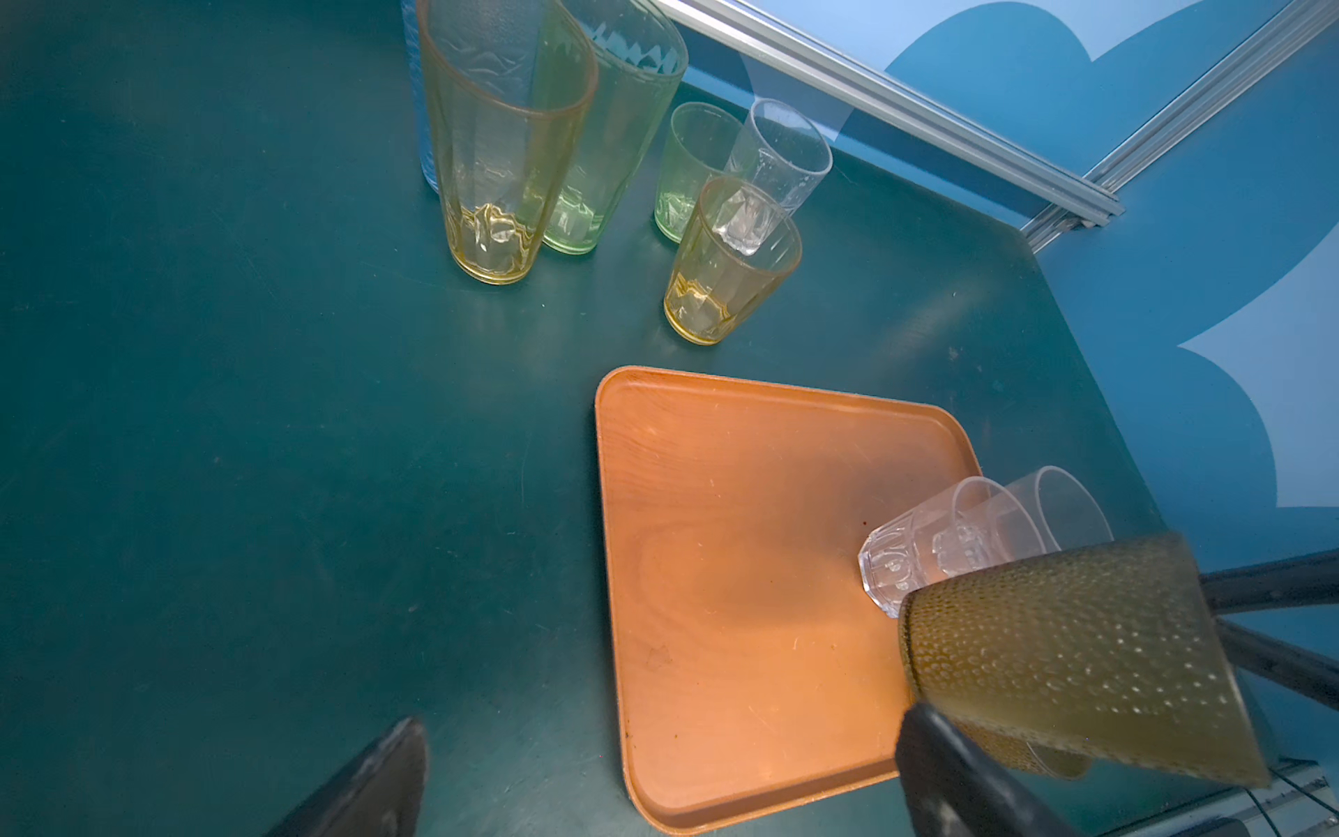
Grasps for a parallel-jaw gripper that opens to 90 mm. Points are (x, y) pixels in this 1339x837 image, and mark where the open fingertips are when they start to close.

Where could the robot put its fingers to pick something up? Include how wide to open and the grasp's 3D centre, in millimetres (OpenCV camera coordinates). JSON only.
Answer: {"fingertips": [[683, 214], [781, 291]], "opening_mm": 90, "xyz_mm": [54, -144, 349]}

